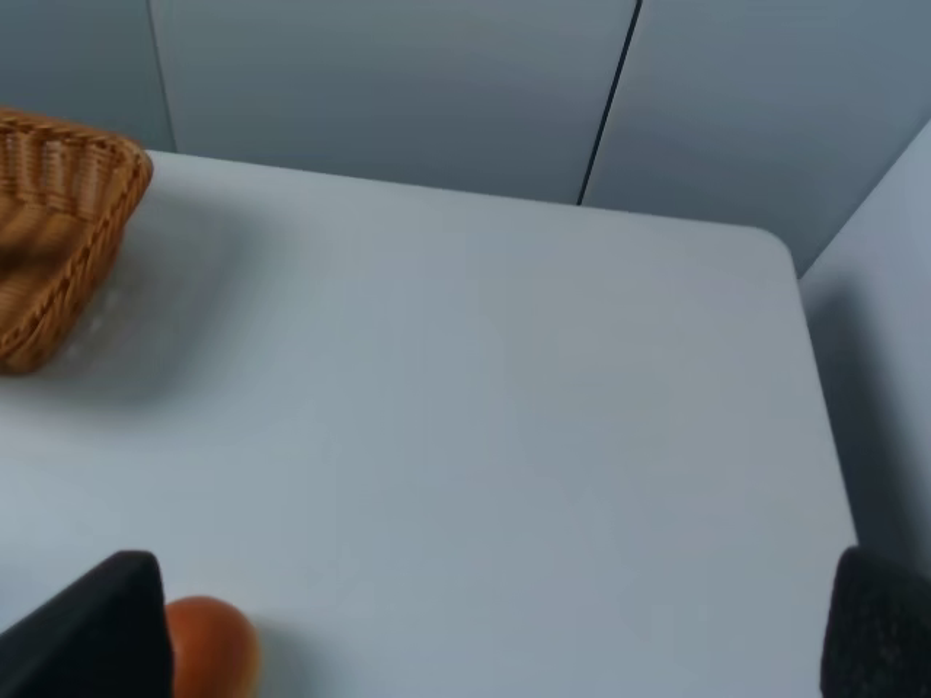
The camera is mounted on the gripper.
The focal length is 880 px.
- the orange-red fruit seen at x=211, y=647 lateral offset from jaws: left 4.6 in
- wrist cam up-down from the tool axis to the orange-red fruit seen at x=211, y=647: down 8.7 in
